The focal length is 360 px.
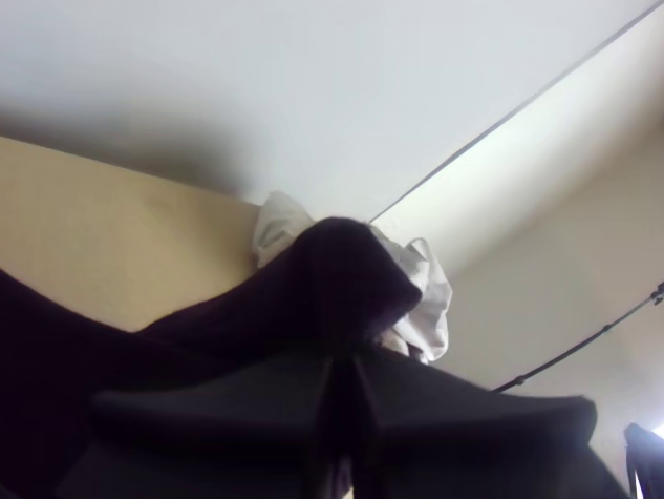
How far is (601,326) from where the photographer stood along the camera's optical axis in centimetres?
120.7

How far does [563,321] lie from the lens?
4.328 feet

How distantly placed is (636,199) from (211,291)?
1.69 metres

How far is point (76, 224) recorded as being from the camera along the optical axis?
25.7 centimetres

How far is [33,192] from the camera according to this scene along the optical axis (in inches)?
9.12

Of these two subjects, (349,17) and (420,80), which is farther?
(420,80)

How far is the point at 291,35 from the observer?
0.41 meters

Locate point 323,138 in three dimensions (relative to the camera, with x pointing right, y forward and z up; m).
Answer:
(-0.015, 0.604, 0.191)

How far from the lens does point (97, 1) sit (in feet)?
0.84

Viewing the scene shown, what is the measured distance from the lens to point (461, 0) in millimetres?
425

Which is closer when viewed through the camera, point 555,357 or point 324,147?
point 324,147

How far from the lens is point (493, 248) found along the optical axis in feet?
5.15

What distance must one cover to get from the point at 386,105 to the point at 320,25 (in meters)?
0.21

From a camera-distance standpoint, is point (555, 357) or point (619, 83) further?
point (555, 357)

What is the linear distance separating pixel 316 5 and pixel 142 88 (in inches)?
9.57

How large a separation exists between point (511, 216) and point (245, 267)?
124.1 centimetres

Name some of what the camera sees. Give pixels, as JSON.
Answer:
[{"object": "t-shirt", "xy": [283, 284]}]

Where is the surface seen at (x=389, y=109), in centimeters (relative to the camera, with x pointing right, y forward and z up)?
(10.0, 59.6, 24.5)
